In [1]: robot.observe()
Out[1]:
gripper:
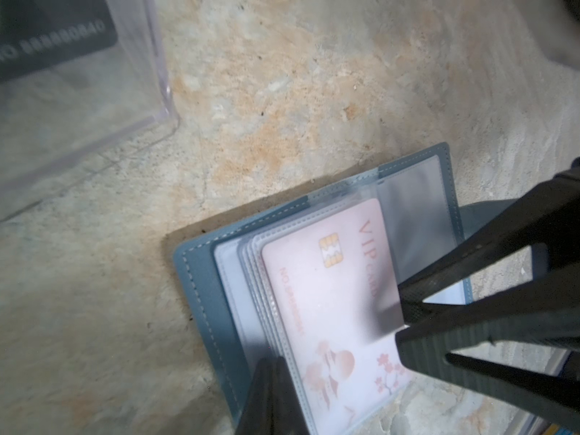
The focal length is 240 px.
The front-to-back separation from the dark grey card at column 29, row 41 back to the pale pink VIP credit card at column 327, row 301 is 0.039 metres.
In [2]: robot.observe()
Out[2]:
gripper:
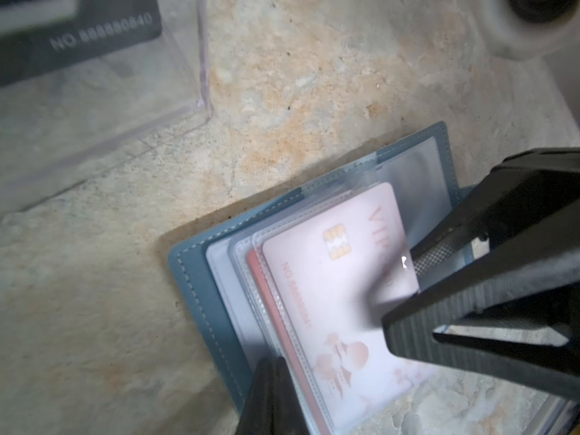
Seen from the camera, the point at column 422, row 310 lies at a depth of 0.084 metres.
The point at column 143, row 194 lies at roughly 0.080 metres from the camera.
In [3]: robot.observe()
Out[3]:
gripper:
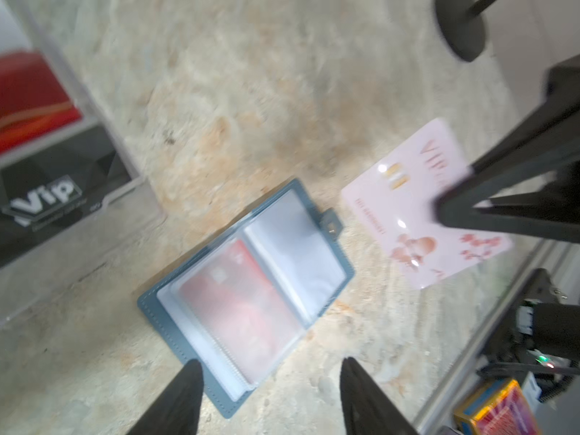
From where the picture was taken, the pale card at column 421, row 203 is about 0.135 metres away.
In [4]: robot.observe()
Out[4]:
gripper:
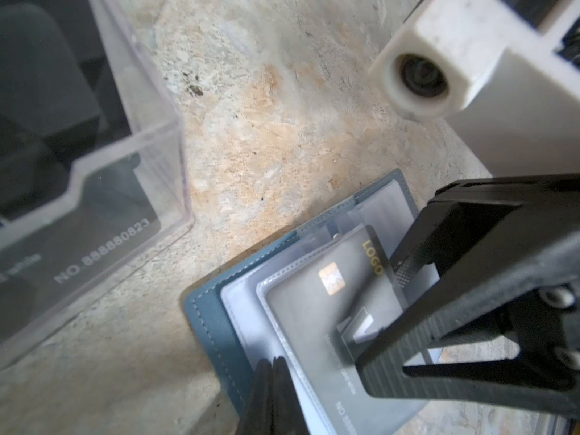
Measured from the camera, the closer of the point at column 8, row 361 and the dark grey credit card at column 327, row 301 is the point at column 8, row 361.
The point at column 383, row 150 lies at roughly 0.176 metres from the camera.
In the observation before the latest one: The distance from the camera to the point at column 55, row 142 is 0.104 metres.
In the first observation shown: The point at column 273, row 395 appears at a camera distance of 0.069 metres.
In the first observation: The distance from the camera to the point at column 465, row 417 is 0.177 metres.
